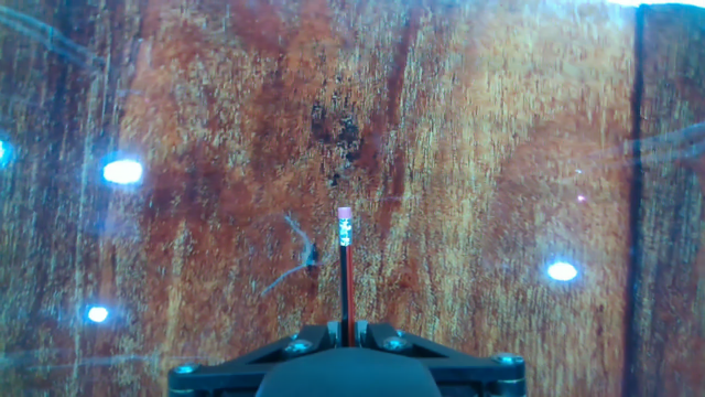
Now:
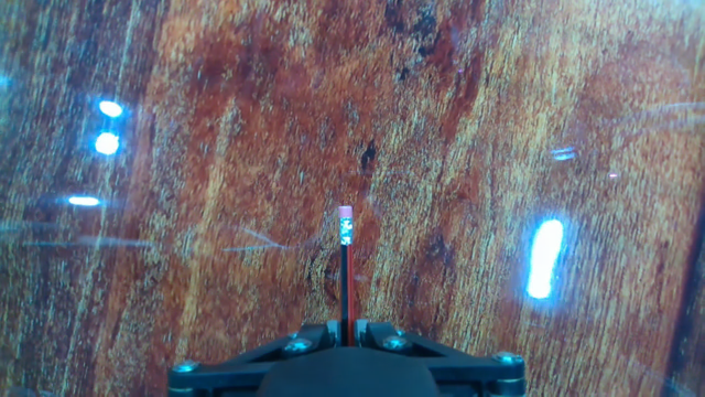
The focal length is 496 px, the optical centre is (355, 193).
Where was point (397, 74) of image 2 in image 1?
[329, 180]
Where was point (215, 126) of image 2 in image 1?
[169, 249]
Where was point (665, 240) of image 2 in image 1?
[600, 304]
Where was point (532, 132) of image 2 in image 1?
[459, 219]
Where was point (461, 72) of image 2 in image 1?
[386, 171]
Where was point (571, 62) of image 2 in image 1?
[485, 149]
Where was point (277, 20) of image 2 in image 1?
[215, 146]
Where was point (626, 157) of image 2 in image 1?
[550, 230]
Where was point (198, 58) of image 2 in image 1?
[148, 190]
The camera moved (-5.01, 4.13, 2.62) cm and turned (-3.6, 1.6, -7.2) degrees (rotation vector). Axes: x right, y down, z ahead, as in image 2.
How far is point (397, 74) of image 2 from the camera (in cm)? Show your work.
In image 1: (329, 180)
Lens distortion: small
With the camera's turn undone = (329, 180) rotated by (3.6, -1.6, 7.2) degrees = (319, 145)
Disparity in x = 319 − 397 = -78 px
Pixels from centre = 319 − 355 = -36 px
Depth = (focal length × move right − pixels from centre × move ahead) ÷ disparity = (496 × (-5.01) − (-36) × 2.62) ÷ (-78) = (-2484.96 − (-94.32)) ÷ (-78) = -2390.64 ÷ (-78) = 30.6 cm
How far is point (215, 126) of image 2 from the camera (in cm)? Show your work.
In image 1: (169, 249)
Lens distortion: small
With the camera's turn undone = (169, 249) rotated by (3.6, -1.6, 7.2) degrees = (150, 193)
Disparity in y = 193 − 126 = 67 px
Pixels from centre = 193 − 193 = 0 px
Depth = (focal length × move down − pixels from centre × move ahead) ÷ disparity = (496 × 4.13 − 0 × 2.62) ÷ 67 = (2048.48 − 0) ÷ 67 = 2048.48 ÷ 67 = 30.6 cm
